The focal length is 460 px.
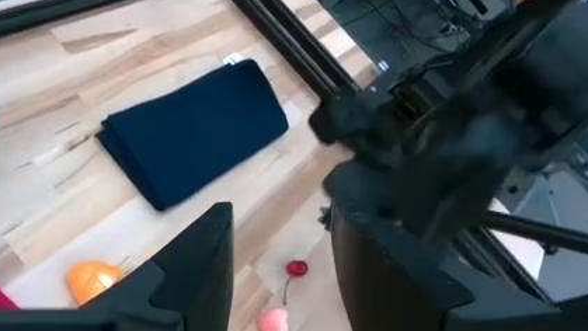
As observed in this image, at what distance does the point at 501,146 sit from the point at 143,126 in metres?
0.348

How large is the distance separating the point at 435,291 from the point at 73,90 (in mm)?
496

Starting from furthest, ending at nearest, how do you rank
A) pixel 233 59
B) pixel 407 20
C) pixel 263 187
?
1. pixel 407 20
2. pixel 233 59
3. pixel 263 187

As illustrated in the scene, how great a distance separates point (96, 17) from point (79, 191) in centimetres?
24.2

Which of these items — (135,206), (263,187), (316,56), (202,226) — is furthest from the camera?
(316,56)

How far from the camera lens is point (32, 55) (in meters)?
0.464

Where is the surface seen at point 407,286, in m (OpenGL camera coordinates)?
(0.016, -0.018, -0.070)

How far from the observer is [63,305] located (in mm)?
378

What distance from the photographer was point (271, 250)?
0.533 meters

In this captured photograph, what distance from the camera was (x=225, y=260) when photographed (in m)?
0.085

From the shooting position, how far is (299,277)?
21.02 inches

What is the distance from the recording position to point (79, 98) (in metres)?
0.475

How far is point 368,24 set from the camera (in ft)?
8.349

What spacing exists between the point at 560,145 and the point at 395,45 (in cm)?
239.0

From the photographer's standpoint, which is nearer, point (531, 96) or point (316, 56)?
point (531, 96)

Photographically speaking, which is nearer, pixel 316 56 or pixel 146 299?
pixel 146 299

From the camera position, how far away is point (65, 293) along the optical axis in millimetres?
382

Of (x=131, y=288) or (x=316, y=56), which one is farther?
(x=316, y=56)

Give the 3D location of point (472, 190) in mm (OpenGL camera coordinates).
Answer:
(113, -15, -307)

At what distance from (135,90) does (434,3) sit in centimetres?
298.1

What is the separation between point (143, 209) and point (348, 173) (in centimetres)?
21.5

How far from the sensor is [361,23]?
2514mm

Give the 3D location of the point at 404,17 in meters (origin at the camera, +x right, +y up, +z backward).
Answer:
(0.672, 0.910, -2.837)
